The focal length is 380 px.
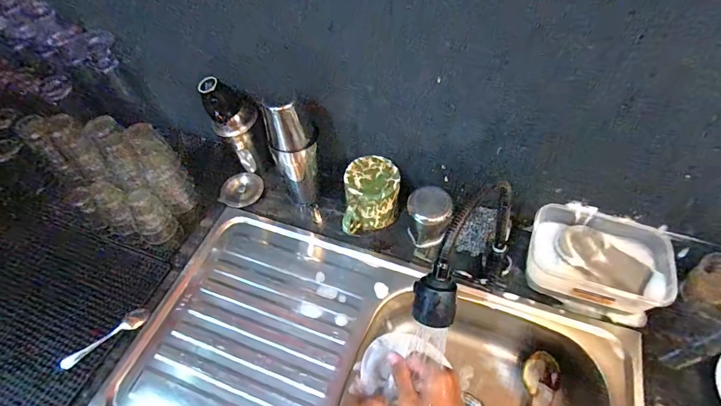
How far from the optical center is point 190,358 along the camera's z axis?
59.9 cm

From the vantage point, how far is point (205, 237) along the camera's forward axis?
733 millimetres

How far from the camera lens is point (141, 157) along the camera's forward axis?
0.644 meters

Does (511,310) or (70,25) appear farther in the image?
(70,25)

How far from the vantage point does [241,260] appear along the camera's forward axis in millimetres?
691

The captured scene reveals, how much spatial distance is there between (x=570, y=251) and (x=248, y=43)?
637 mm

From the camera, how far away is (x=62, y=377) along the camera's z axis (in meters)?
0.587

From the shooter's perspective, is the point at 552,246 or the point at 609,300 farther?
the point at 552,246

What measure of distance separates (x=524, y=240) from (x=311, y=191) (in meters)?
0.400

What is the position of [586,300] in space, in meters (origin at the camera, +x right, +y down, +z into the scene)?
(0.351, 0.151, 0.593)

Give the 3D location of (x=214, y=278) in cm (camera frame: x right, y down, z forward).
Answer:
(-25.9, 13.3, 67.4)

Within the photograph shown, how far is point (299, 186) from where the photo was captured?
73.1 centimetres

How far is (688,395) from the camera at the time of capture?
548mm

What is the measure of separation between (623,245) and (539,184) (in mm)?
169

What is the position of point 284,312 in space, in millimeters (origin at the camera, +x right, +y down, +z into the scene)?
(-129, 185, 647)

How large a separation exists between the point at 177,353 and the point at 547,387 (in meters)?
0.611

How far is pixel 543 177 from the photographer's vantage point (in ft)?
2.108

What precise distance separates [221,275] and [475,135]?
1.680 ft

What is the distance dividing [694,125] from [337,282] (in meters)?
0.591

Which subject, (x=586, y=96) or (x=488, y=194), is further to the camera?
(x=488, y=194)

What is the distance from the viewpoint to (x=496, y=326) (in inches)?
29.96
